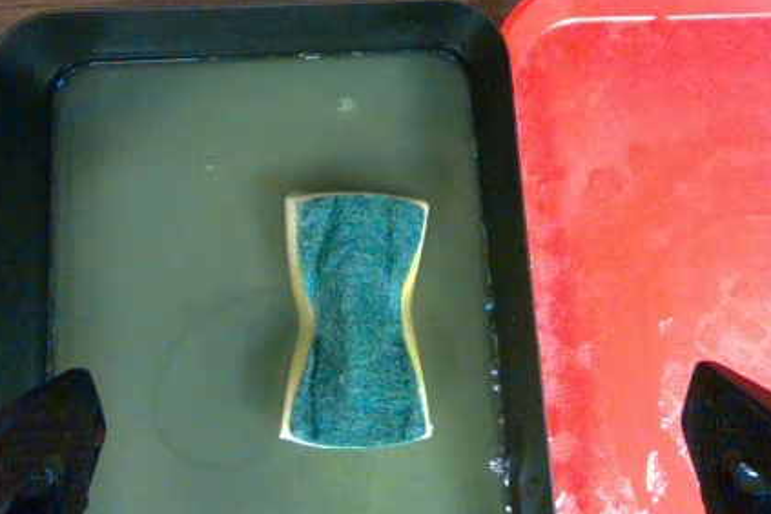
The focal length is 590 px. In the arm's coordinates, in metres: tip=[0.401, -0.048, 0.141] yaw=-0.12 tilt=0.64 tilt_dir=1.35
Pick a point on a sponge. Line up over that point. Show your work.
Sponge: at (356, 314)
Where the gripper would land: (369, 341)
Offset right in the image ≈ -0.005 m
Offset up in the image ≈ 0.009 m
Image right, in the arm's axes = (cos(yaw), sin(yaw)) = (cos(-0.12), sin(-0.12)) = (0.993, -0.120)
Image up, in the arm's axes = (-sin(yaw), cos(yaw)) = (0.120, 0.993)
Move = offset right × image right + offset up × image up = -0.005 × (0.993, -0.120) + 0.009 × (0.120, 0.993) = (-0.004, 0.010) m
Target = tip + move = (0.401, -0.048) + (-0.004, 0.010) = (0.397, -0.038) m
Distance to move = √((-0.004)² + 0.010²) = 0.011 m
Lined up to begin with (within 0.02 m)? 0.011 < 0.02, so yes
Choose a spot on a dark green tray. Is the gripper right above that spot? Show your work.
Dark green tray: at (13, 225)
Where the gripper would land: (369, 341)
Offset right in the image ≈ -0.129 m
Offset up in the image ≈ 0.040 m
Image right, in the arm's axes = (cos(yaw), sin(yaw)) = (cos(-0.12), sin(-0.12)) = (0.993, -0.120)
Image up, in the arm's axes = (-sin(yaw), cos(yaw)) = (0.120, 0.993)
Move = offset right × image right + offset up × image up = -0.129 × (0.993, -0.120) + 0.040 × (0.120, 0.993) = (-0.123, 0.055) m
Target = tip + move = (0.401, -0.048) + (-0.123, 0.055) = (0.278, 0.007) m
Distance to move = √((-0.123)² + 0.055²) = 0.135 m
Lined up (within 0.02 m)? 0.135 ≥ 0.02, so no
